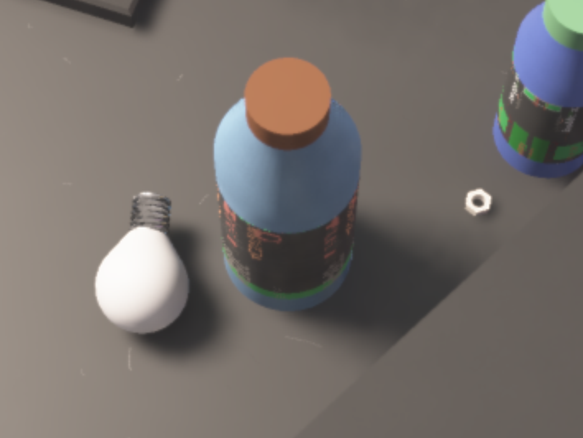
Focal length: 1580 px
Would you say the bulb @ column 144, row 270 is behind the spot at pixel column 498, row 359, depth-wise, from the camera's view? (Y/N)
Y

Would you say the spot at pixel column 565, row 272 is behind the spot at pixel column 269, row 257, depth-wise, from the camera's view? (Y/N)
N

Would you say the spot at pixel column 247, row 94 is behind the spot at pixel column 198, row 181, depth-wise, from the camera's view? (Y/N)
N

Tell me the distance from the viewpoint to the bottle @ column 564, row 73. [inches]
~24.2 in

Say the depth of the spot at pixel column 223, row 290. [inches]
~26.5 in

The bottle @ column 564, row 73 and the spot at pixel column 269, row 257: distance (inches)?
~5.3 in

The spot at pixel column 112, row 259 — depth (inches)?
~25.3 in

